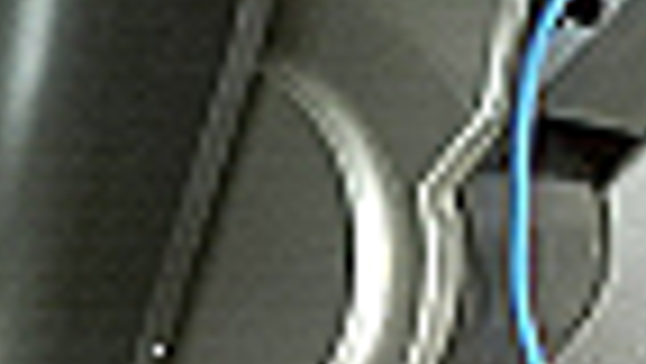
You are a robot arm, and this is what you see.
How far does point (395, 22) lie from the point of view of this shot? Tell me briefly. Somewhere near 20.0 cm.
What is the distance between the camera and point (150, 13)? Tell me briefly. Maybe 20.3 cm.
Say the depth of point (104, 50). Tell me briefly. Close to 20.4 cm.
